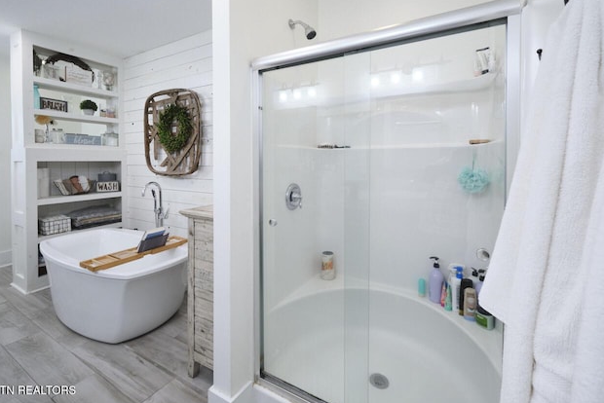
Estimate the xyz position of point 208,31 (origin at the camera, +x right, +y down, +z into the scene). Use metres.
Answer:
(-0.89, -1.63, 2.70)

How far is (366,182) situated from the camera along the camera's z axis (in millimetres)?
1726

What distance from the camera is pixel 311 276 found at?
200cm

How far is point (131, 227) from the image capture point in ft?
11.5

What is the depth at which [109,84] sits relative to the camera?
10.9 ft

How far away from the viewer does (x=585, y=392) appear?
1.42 feet

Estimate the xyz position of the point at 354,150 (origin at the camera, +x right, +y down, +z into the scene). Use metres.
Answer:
(0.31, -0.31, 1.68)

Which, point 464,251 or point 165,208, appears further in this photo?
point 165,208

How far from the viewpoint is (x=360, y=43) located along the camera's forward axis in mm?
1176

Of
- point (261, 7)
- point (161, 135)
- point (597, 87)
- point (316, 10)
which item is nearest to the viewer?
point (597, 87)

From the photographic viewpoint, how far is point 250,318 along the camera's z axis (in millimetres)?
1484

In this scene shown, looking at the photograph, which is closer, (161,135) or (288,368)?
(288,368)

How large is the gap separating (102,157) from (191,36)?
5.54 feet

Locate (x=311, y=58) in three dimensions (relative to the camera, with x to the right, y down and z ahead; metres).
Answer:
(0.04, -0.66, 1.31)

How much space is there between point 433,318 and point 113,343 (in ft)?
7.07

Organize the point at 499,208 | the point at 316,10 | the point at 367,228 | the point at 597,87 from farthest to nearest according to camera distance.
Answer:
the point at 316,10
the point at 367,228
the point at 499,208
the point at 597,87

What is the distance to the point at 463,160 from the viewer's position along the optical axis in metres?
1.73

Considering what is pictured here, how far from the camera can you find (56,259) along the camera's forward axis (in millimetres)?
2040

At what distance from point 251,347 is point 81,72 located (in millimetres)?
3469

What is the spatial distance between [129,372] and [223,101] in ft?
5.57

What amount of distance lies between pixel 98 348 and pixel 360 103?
2.37 m

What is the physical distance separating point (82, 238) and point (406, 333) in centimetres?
301

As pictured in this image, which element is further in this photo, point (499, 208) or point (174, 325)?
point (174, 325)
